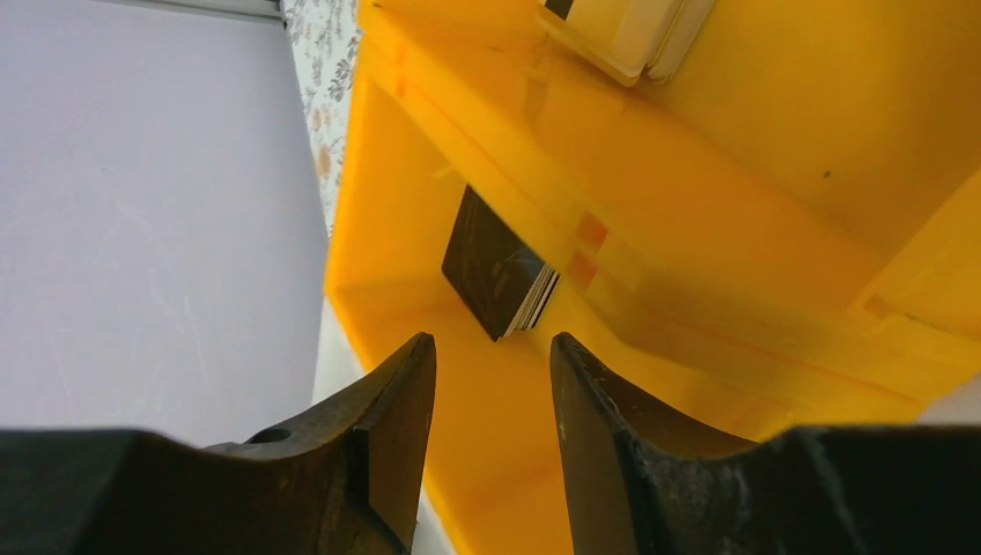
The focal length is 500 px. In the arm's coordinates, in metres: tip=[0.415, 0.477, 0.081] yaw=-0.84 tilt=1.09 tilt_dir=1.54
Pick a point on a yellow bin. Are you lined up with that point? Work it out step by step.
Yellow bin: at (744, 201)
Spot straight below the gripper: (632, 309)
Error right in the picture: about 0.050 m
Error up in the picture: about 0.042 m
Picture right, in the arm's axes = (cos(yaw), sin(yaw)) = (cos(-0.84), sin(-0.84)) = (0.667, -0.745)
Picture up, in the arm's axes = (-sin(yaw), cos(yaw)) = (0.745, 0.667)
Move = error right * picture right + error up * picture up = 0.050 * (0.667, -0.745) + 0.042 * (0.745, 0.667) = (0.065, -0.009) m
New position = tip + move = (0.415, 0.477) + (0.065, -0.009) = (0.480, 0.468) m
Length of the move = sqrt(0.065^2 + (-0.009)^2) = 0.066 m
Lined up (within 0.02 m)? 0.066 >= 0.02, so no
